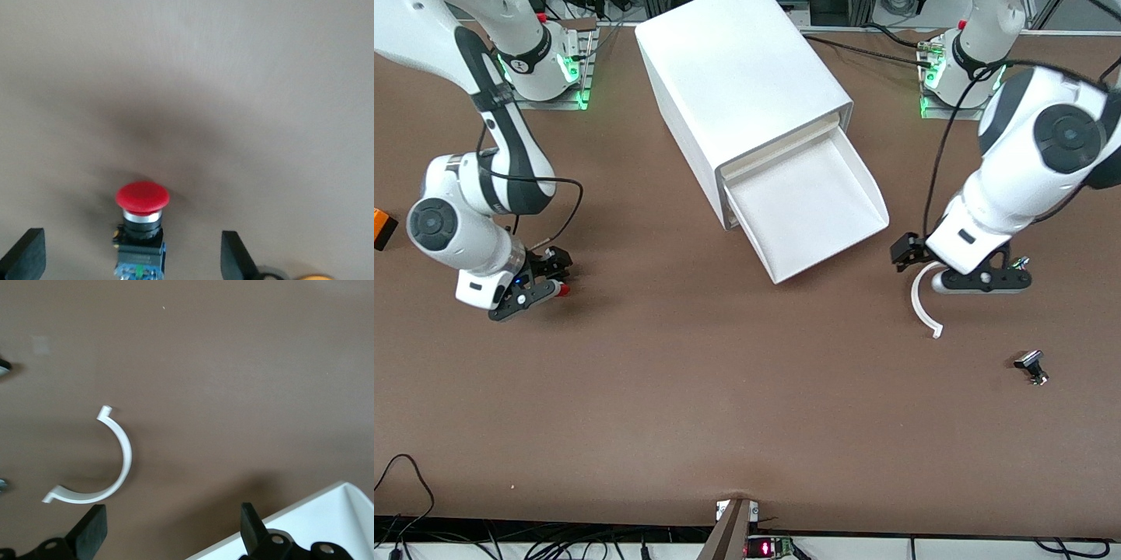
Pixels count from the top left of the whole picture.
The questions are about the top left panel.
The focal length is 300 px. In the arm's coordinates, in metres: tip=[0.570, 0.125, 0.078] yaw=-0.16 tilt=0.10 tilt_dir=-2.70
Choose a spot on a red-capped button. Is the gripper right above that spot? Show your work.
Red-capped button: at (142, 236)
Going straight down, the gripper lands at: (144, 203)
Error right in the picture ≈ -0.003 m
Error up in the picture ≈ -0.027 m
Picture right, in the arm's axes = (cos(yaw), sin(yaw)) = (cos(-0.16), sin(-0.16)) = (0.987, -0.159)
Picture up, in the arm's axes = (-sin(yaw), cos(yaw)) = (0.159, 0.987)
Move = error right × picture right + error up × picture up = -0.003 × (0.987, -0.159) + (-0.027) × (0.159, 0.987) = (-0.007, -0.026) m
Goal = tip + move = (0.570, 0.125) + (-0.007, -0.026) = (0.563, 0.099) m
Distance to move = √((-0.007)² + (-0.026)²) = 0.027 m
Lined up (within 0.02 m)? 0.027 ≥ 0.02, so no
